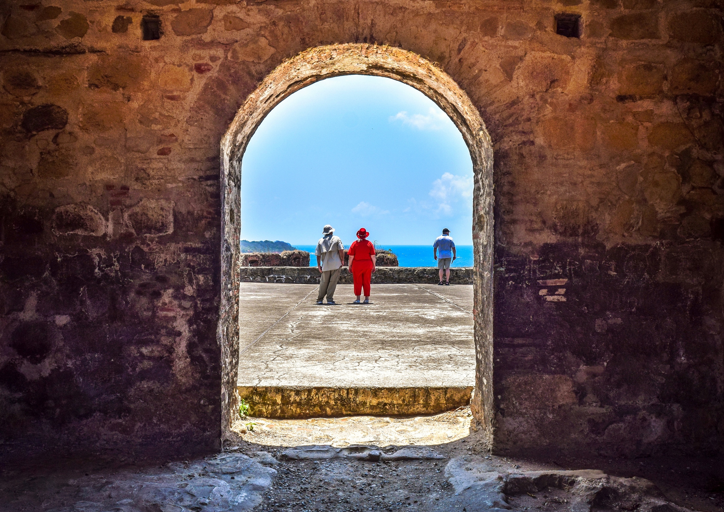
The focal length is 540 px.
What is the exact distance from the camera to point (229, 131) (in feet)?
10.5

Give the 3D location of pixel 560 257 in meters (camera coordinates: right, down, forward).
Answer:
(1.15, 0.01, 3.16)

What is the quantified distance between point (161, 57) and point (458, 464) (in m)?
2.89

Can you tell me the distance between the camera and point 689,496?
108 inches

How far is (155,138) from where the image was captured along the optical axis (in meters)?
3.12

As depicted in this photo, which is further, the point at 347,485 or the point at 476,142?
the point at 476,142

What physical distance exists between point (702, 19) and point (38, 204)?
13.1 ft

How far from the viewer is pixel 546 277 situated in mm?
3160

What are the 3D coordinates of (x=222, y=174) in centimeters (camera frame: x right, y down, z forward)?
(-82, -48, 316)

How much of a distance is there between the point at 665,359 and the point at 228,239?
8.84ft

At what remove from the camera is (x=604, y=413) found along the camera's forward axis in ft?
10.4

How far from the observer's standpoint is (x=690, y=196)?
3.16 metres

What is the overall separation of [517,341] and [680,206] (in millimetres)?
1233

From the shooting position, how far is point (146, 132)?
3.12 m

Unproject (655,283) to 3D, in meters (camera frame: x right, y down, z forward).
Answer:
(1.71, 0.16, 3.16)

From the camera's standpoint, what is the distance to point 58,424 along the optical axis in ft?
10.3

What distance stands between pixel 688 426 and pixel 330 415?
2.42 m

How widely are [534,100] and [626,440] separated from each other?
2041mm

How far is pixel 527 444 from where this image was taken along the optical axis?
10.4 ft
